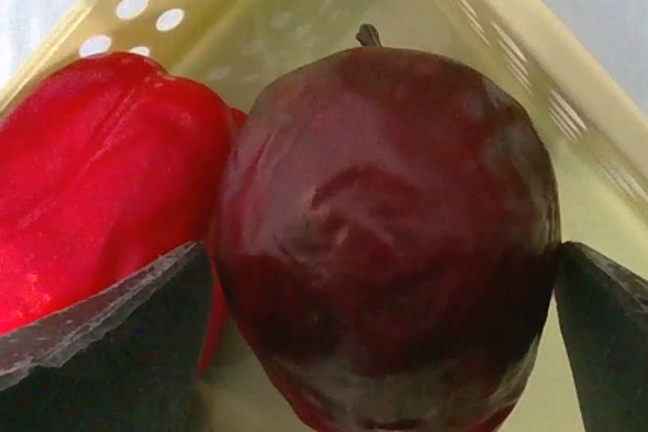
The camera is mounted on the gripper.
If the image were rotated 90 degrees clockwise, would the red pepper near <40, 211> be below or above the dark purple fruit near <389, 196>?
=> above
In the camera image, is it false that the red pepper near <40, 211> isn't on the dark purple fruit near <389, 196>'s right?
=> no
